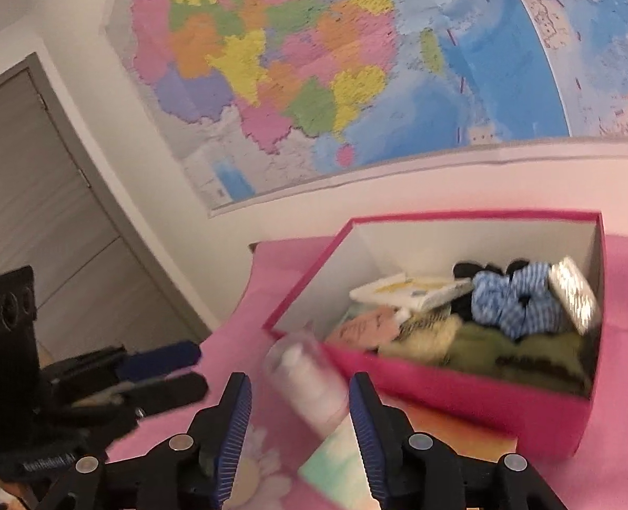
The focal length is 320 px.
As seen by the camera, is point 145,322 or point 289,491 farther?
point 145,322

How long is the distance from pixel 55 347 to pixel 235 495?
51.40 inches

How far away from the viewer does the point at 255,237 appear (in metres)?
0.716

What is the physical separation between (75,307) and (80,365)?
1265mm

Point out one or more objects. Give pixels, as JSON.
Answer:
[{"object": "wipes pack", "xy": [409, 291]}]

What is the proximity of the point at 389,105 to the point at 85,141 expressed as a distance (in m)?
1.395

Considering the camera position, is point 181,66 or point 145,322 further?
point 145,322

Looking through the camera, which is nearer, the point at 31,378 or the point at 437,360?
the point at 31,378

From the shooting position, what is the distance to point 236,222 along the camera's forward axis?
73.2 cm

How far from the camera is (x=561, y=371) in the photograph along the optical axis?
14.1 cm

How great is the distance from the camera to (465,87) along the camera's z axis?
25.1 centimetres

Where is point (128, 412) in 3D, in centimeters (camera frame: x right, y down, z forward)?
(-9.4, 7.7, 13.0)

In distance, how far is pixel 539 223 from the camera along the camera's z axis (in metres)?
0.236

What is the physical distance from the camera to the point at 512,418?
5.70 inches

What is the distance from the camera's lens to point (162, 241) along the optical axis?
1.333 metres

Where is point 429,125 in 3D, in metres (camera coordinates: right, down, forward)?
(0.120, -0.137, 0.304)

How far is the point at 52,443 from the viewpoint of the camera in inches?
4.00

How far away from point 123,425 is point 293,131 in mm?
413
